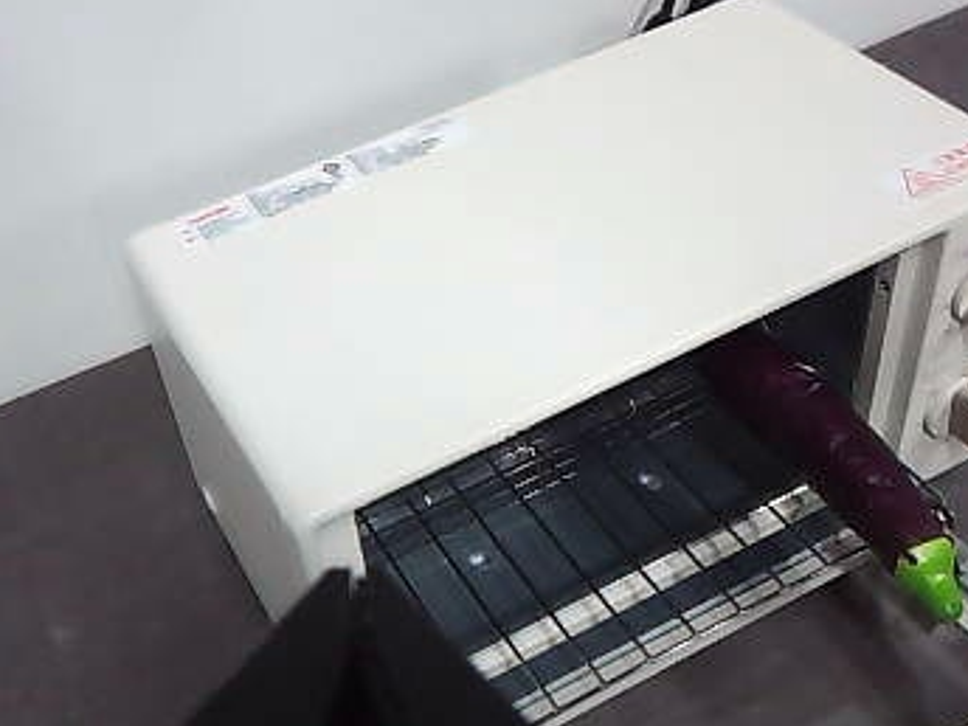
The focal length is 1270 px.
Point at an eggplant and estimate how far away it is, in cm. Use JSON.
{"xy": [772, 392], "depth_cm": 58.2}
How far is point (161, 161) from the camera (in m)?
0.796
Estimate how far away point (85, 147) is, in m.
0.767
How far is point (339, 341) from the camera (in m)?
0.524
